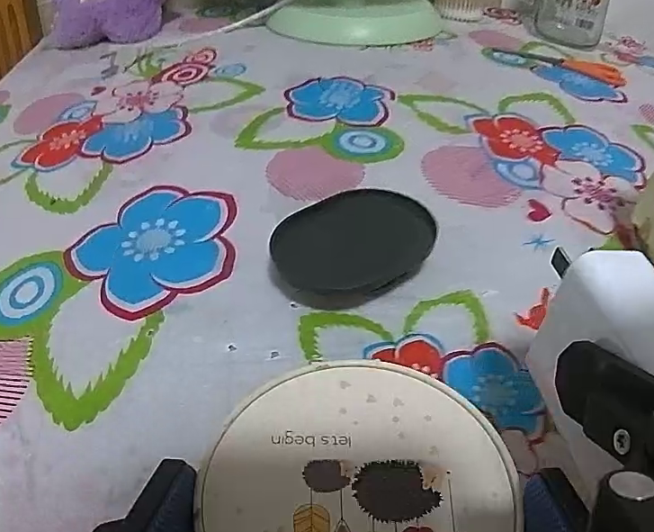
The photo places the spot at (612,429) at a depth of four inches.
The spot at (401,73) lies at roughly sixteen inches from the camera.
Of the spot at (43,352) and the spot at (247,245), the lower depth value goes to the spot at (43,352).
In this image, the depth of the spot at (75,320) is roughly nine inches.
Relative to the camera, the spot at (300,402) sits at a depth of five inches.
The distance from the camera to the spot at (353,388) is five inches.
